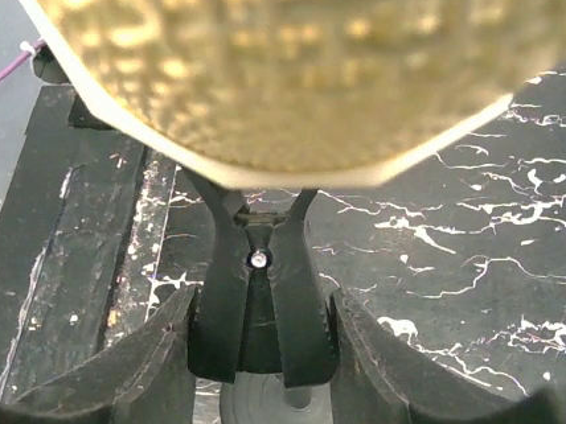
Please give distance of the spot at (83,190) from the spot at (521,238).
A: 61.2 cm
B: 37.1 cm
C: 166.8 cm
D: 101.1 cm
B
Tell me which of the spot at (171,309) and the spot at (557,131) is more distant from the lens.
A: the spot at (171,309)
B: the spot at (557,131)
B
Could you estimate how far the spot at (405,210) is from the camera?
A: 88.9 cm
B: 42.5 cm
B
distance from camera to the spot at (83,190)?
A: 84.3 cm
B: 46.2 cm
B
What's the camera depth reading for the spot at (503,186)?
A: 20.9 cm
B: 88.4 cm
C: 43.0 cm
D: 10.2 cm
C
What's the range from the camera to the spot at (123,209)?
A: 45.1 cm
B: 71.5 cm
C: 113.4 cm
A
